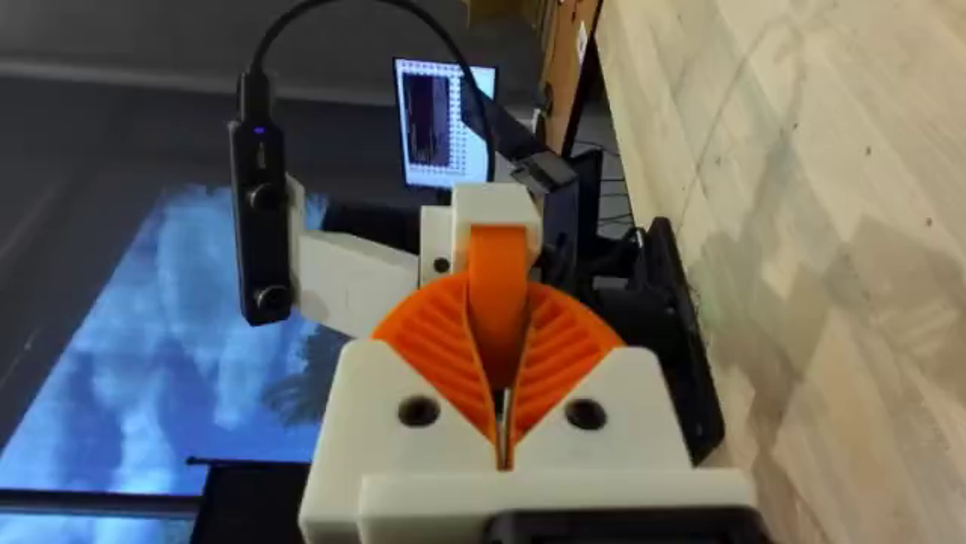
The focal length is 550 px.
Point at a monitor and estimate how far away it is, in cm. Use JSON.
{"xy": [444, 150], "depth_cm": 205.0}
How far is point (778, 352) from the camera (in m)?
0.30
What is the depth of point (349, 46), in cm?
235.0
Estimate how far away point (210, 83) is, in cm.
241.7
